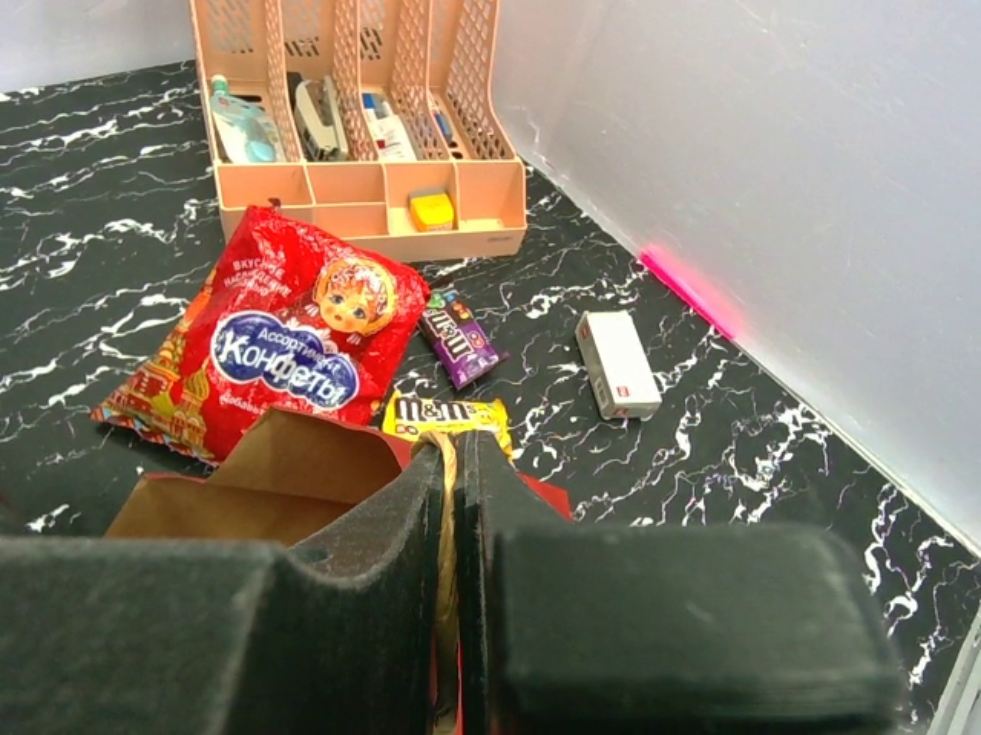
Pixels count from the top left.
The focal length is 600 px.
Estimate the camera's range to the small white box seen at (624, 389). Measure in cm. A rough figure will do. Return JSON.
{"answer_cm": 60}
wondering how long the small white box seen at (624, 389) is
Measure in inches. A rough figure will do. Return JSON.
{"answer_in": 5}
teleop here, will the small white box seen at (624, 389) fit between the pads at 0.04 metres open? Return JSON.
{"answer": false}
